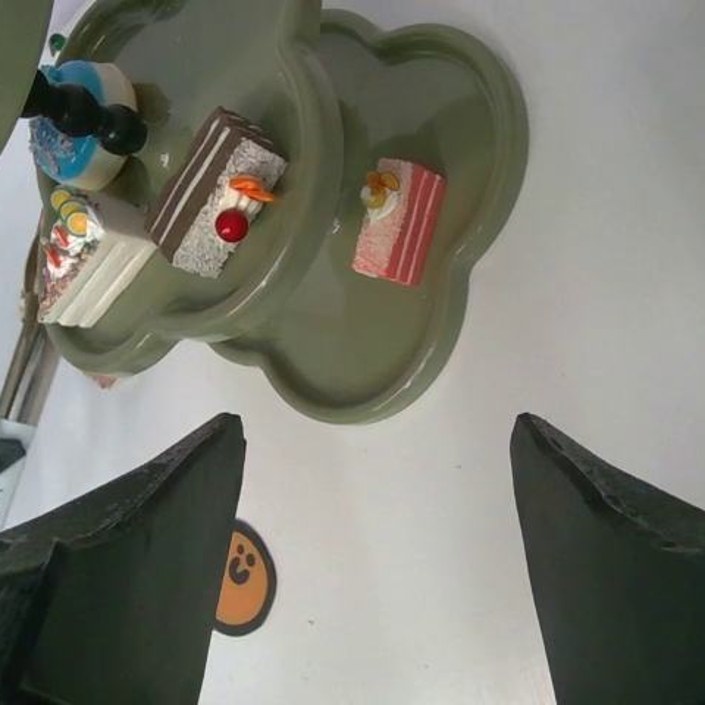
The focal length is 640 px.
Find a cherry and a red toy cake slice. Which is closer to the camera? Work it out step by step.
Cherry: at (229, 223), depth ≈ 25.3 cm
Red toy cake slice: at (403, 194), depth ≈ 34.6 cm
Depths: 25.3 < 34.6
Closer: cherry
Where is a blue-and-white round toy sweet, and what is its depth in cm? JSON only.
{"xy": [74, 160], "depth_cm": 31.8}
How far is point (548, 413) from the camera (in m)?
0.326
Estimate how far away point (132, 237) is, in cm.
29.8
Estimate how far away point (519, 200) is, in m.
0.343
